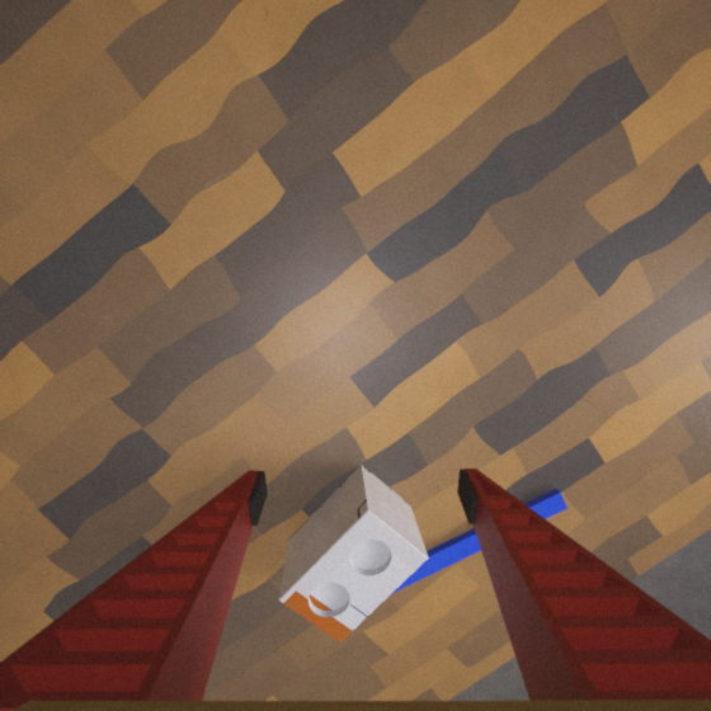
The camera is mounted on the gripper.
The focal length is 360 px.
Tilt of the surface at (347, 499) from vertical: 0 degrees
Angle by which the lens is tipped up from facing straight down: 12 degrees
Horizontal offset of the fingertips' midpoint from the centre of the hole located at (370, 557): 2.5 in
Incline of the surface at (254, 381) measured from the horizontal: 0 degrees
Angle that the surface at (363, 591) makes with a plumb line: 90 degrees
